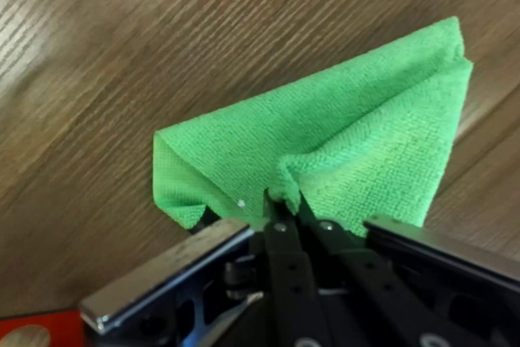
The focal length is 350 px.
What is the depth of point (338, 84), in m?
0.189
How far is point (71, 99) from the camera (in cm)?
18.6
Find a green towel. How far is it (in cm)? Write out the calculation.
Pixel: (342, 138)
Edges: (177, 221), (460, 111)
Apparent size = √((460 − 177)² + (221 − 111)²) = 304 px
Actual size ≈ 16.9 cm
Distance from the camera = focal length × actual size ÷ apparent size = 350 × 16.9 ÷ 304 = 19.5 cm
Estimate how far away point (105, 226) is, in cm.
21.4
